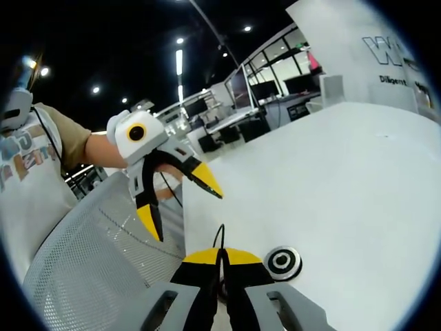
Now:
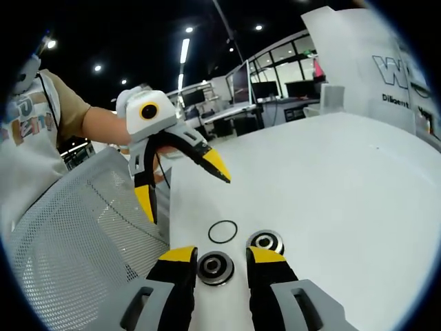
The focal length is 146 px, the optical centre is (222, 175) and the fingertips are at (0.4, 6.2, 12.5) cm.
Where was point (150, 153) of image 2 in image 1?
[148, 173]
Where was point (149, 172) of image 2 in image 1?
[150, 192]
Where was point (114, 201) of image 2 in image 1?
[126, 224]
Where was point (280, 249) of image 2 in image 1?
[298, 265]
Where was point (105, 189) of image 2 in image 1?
[116, 213]
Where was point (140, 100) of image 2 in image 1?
[127, 123]
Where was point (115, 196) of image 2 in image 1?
[126, 219]
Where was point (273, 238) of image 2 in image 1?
[290, 255]
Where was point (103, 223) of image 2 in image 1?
[117, 246]
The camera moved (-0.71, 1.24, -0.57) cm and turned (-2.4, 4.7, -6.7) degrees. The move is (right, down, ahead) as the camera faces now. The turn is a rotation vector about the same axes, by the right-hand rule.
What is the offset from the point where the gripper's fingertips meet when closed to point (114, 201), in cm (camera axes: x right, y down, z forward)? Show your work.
Same point in image 1: (126, 224)
Lens distortion: too large to triangulate
Estimated depth ≈ 19.9 cm
Right of the camera ≈ -18.5 cm
Down from the camera ≈ 4.6 cm
Offset = (right, down, depth) - fingertips = (-18.5, 4.6, 19.9) - (0.4, 6.2, 12.5) = (-18.9, -1.6, 7.4) cm
Between the fingers? no
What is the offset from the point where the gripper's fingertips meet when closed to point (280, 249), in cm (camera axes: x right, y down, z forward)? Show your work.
Same point in image 1: (298, 265)
Lens distortion: too large to triangulate
Estimated depth ≈ 13.5 cm
Right of the camera ≈ 6.4 cm
Down from the camera ≈ 8.0 cm
Offset = (right, down, depth) - fingertips = (6.4, 8.0, 13.5) - (0.4, 6.2, 12.5) = (6.0, 1.8, 1.0) cm
Between the fingers? no
